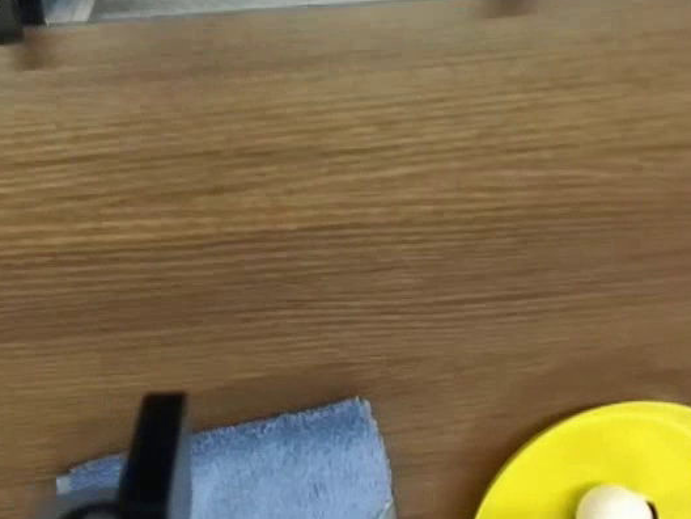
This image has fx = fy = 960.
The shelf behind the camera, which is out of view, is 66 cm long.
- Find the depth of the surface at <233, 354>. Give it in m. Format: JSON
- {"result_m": 0.49}
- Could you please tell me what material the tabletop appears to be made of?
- Wood or wood-effect material
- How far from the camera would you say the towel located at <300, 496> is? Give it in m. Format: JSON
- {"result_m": 0.48}
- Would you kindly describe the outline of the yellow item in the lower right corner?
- The yellow item has a round outline, partly cut off by the edge of the photo.
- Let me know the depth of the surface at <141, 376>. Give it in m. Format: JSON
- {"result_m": 0.48}
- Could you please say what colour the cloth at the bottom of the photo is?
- The cloth is blue.
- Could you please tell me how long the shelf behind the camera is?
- 66 cm
